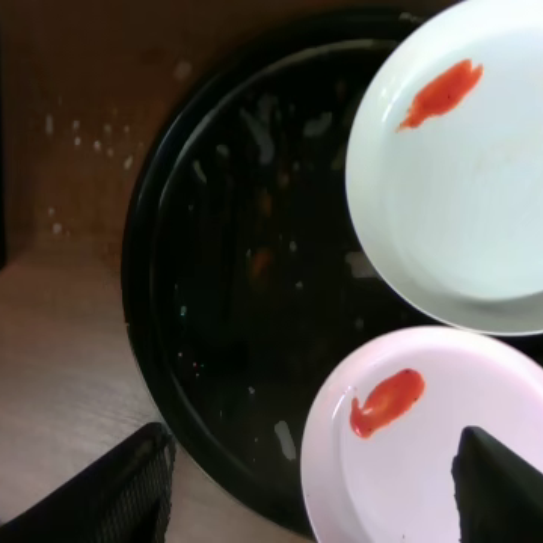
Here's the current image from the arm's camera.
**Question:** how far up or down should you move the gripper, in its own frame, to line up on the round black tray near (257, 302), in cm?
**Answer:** 10.7 down

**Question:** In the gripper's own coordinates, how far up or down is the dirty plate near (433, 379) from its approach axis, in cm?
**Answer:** 12.3 down

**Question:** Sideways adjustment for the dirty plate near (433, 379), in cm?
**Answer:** 7.7 right

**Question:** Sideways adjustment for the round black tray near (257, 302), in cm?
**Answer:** 4.3 left

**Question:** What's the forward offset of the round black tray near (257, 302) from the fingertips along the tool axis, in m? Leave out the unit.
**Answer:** 0.258

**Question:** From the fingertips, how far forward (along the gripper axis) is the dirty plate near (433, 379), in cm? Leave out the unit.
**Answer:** 18.5

